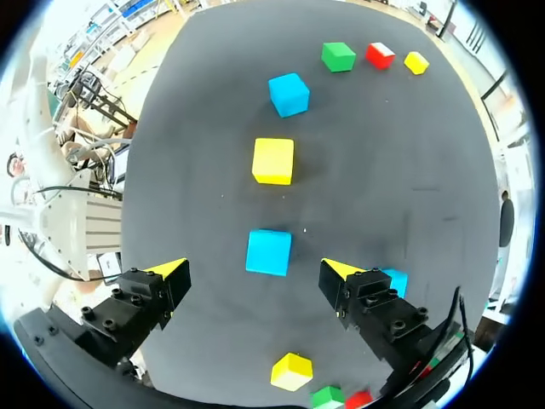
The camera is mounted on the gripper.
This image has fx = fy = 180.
Question: Which is nearest the camera out of the yellow cube seen at (274, 162) and pixel (304, 123)?
(A) the yellow cube seen at (274, 162)
(B) pixel (304, 123)
Answer: (A)

Question: Give me the range from the camera to the blue cube seen at (268, 252).
(A) 8.1 inches
(B) 4.9 inches
Answer: (B)

Question: Looking at this photo, what's the depth of pixel (387, 119)?
(A) 3.6 inches
(B) 6.0 inches
Answer: (B)

Question: Distance of pixel (145, 195) from the lens?
(A) 14.1 inches
(B) 7.2 inches
(C) 27.7 inches
(D) 54.4 inches
Answer: (B)

Question: Give the depth of pixel (215, 119) relative to the camera.
(A) 7.1 inches
(B) 4.9 inches
Answer: (A)

